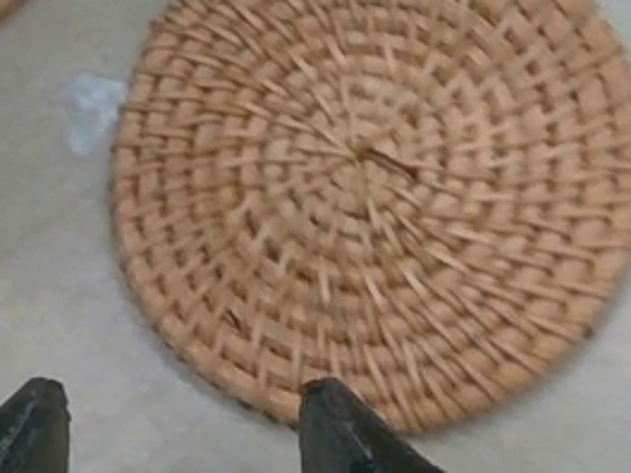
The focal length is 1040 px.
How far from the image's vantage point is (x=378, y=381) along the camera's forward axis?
0.181m

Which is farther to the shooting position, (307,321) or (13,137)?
(13,137)

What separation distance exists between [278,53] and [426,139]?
3.3 centimetres

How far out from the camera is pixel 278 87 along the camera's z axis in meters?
0.199

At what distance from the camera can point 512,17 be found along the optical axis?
196mm

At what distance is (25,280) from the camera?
0.201m

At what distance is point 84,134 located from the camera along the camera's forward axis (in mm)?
207

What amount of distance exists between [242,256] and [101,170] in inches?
1.41

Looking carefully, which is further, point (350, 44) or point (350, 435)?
point (350, 44)

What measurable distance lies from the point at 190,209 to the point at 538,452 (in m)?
0.076

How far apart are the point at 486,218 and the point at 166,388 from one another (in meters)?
0.066

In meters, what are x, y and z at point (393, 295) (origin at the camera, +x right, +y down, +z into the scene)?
(0.013, 0.010, 0.186)

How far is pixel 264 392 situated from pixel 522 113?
68 millimetres

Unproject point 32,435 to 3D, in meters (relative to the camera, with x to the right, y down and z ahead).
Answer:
(-0.032, 0.022, 0.113)

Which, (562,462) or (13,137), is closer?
(562,462)

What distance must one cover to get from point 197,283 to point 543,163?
0.214ft

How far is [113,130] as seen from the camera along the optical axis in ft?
0.677

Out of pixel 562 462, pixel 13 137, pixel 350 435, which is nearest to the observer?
pixel 350 435

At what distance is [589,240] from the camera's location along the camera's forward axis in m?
0.184

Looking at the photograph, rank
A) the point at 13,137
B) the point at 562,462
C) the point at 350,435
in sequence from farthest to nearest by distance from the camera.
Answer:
the point at 13,137
the point at 562,462
the point at 350,435

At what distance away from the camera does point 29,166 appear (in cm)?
20.6

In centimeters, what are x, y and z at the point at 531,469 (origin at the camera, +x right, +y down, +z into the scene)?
(3.7, 4.0, 18.2)

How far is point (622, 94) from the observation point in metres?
0.190
